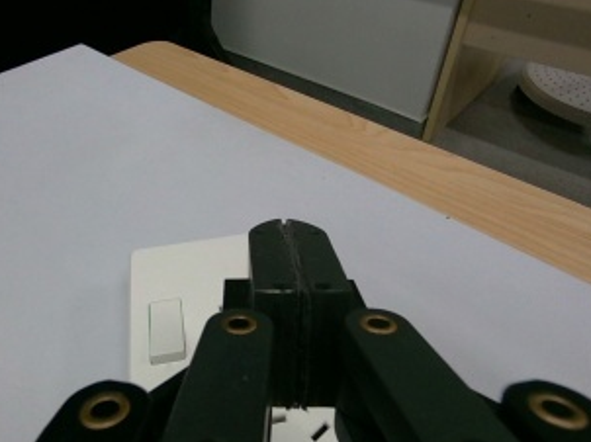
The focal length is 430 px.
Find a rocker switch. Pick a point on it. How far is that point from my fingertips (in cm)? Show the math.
Where the fingertips would meet: at (281, 261), depth ≈ 11.2 cm
Rocker switch: at (165, 329), depth ≈ 17.4 cm
Ahead = object depth - fingertip depth = 17.4 - 11.2 = 6.2 cm
Right of the fingertips ≈ -4.2 cm
Down from the fingertips ≈ 3.3 cm
Distance = sqrt(ahead^2 + right^2 + down^2) = sqrt(6.2^2 + (-4.2)^2 + 3.3^2) = 8.2 cm
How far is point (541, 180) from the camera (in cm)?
124.9
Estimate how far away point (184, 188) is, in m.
0.279
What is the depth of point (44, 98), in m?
0.374
